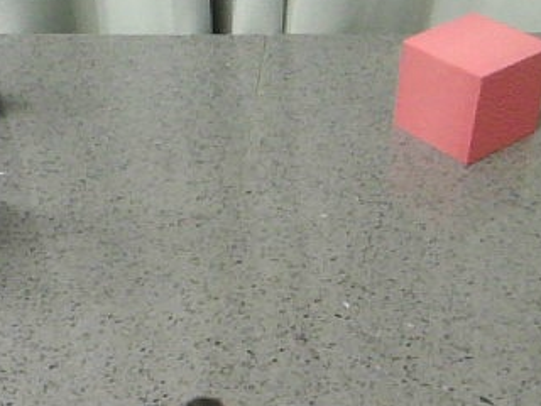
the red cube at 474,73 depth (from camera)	0.466 meters
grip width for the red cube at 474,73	0.084 meters
